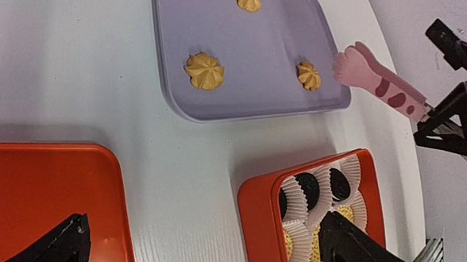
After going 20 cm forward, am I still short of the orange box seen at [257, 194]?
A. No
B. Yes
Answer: A
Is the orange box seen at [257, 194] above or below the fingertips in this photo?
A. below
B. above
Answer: B
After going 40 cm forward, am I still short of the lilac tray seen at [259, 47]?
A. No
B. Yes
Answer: A
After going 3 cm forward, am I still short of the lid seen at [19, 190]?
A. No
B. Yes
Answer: B
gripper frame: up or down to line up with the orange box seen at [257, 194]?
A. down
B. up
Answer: A
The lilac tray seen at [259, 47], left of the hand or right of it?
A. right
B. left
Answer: A
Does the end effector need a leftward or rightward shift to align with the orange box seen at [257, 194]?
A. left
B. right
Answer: B
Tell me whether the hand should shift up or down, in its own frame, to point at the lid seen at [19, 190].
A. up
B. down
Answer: B
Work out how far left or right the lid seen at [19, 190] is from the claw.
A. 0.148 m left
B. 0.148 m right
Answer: A
